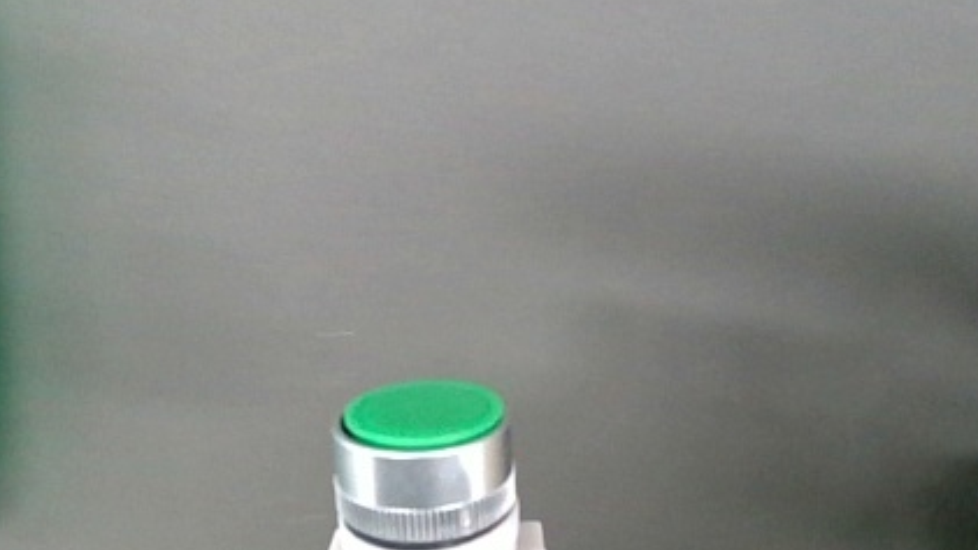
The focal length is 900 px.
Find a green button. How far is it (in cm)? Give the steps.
Pixel: (407, 414)
Endpoints: (344, 415), (502, 415)
Apparent size = 502 - 344 = 158 px
Physical size: about 2.5 cm
Distance from the camera = focal length * physical size / apparent size = 900 * 2.5 / 158 = 14.2 cm
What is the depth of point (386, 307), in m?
0.328
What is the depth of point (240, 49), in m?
0.294
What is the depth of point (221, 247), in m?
0.324
